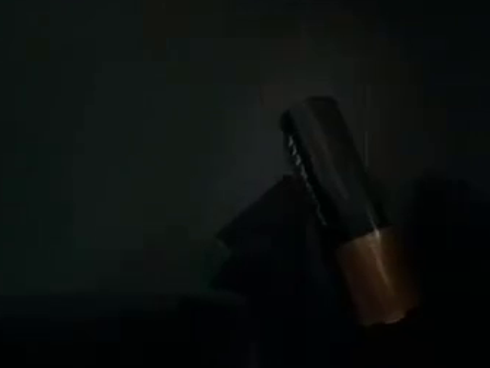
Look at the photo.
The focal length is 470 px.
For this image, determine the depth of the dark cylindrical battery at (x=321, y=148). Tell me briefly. That's 4in.
